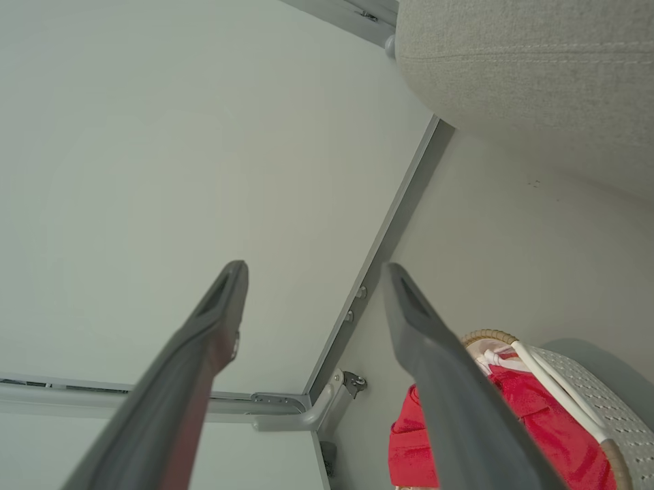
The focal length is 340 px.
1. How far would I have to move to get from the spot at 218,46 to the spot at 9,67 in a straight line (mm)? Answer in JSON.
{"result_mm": 356}
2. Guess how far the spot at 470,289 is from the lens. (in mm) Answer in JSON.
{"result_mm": 682}
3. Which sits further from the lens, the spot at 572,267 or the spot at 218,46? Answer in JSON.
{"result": "spot at 218,46"}
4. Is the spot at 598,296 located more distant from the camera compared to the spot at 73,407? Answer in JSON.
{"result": false}
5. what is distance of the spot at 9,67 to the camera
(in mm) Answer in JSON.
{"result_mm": 528}
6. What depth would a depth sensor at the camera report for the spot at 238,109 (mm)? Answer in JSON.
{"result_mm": 675}
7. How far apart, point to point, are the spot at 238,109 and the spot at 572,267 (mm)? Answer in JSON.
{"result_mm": 644}
